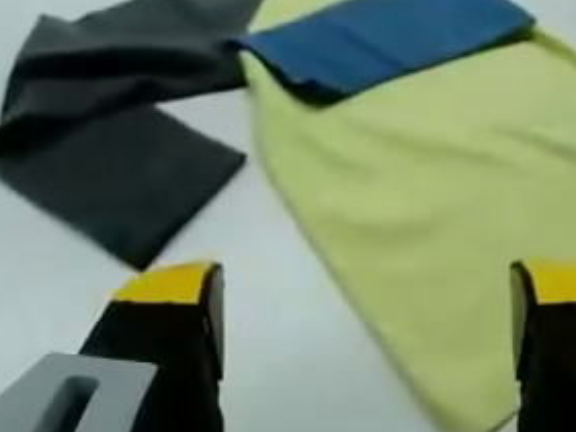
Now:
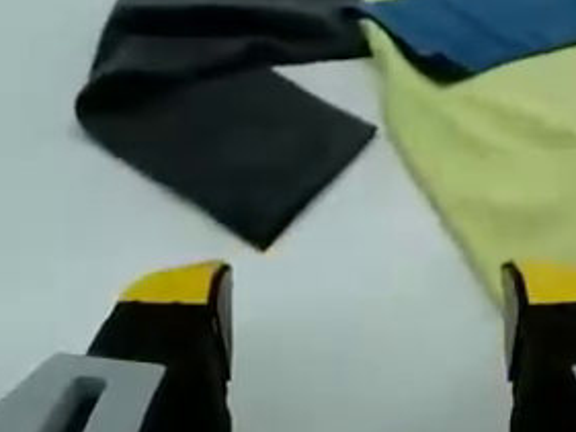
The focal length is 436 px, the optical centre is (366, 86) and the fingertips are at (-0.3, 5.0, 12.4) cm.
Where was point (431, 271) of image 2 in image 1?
[297, 287]
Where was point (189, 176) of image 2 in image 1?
[81, 210]
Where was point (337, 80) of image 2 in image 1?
[214, 112]
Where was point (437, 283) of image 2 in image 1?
[304, 299]
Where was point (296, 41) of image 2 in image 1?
[180, 77]
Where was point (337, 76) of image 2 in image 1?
[214, 108]
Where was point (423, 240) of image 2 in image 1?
[291, 259]
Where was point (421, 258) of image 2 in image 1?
[287, 276]
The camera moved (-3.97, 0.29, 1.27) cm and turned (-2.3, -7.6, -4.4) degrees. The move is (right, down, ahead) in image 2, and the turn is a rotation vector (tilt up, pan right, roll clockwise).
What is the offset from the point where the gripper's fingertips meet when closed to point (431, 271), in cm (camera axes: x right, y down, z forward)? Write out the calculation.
Same point in image 1: (297, 287)
Lens distortion: too large to triangulate
Depth by eye ≈ 16.7 cm
Right of the camera ≈ 2.7 cm
Down from the camera ≈ 7.6 cm
From the fingertips = (right, down, depth) − fingertips = (2.7, 7.6, 16.7) − (-0.3, 5.0, 12.4) = (3.0, 2.6, 4.3) cm
If I closed now, would that point be between the fingertips? no
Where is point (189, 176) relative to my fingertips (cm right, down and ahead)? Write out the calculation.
Same point in image 1: (81, 210)
Lens distortion: too large to triangulate
Depth by eye ≈ 17.8 cm
Right of the camera ≈ -7.8 cm
Down from the camera ≈ 4.0 cm
From the fingertips = (right, down, depth) − fingertips = (-7.8, 4.0, 17.8) − (-0.3, 5.0, 12.4) = (-7.5, -1.0, 5.4) cm
If I closed now, would that point be between the fingertips? no
